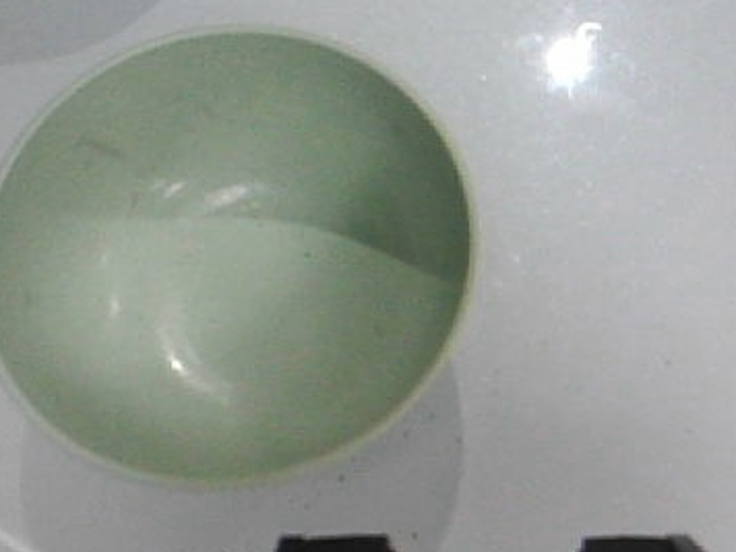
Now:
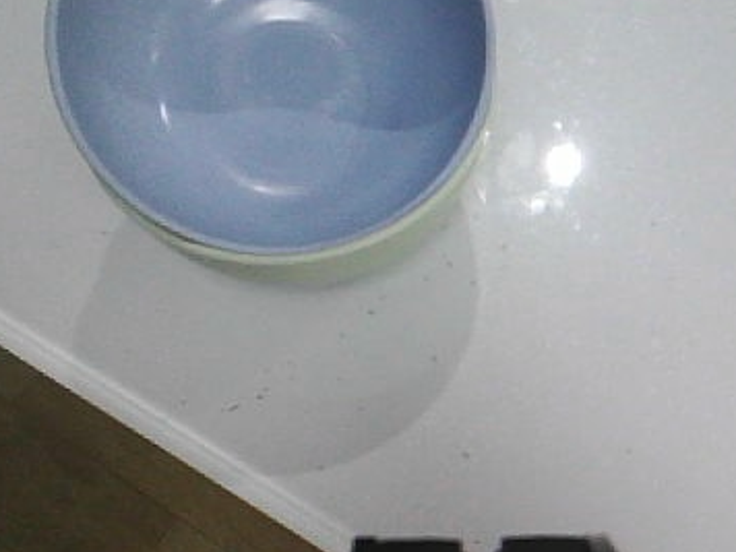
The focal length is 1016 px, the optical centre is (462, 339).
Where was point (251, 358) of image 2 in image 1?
[204, 535]
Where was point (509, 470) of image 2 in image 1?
out of view
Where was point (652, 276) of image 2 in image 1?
[667, 428]
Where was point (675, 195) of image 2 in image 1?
[694, 325]
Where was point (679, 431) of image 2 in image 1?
out of view
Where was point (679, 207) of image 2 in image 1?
[699, 341]
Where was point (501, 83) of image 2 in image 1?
[492, 182]
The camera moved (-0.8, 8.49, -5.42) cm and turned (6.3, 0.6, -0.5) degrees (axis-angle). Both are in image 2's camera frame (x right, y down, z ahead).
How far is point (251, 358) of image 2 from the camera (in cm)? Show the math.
In image 1: (204, 535)
Lens distortion: small
Corrected for the turn = (204, 535) rotated by (-6.3, -0.6, 0.5) degrees = (183, 652)
Disparity in y = 652 - 358 = 294 px
Pixels from centre = 652 - 339 = 313 px
Depth = (focal length * move down - pixels from centre * move ahead) / disparity = (1016 * 8.49 - 313 * (-5.42)) / 294 = (8625.84 - (-1696.46)) / 294 = 10322.3 / 294 = 35.1 cm
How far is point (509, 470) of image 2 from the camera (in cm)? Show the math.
In image 1: out of view, so can't triangulate
Depth ~ 33.5 cm
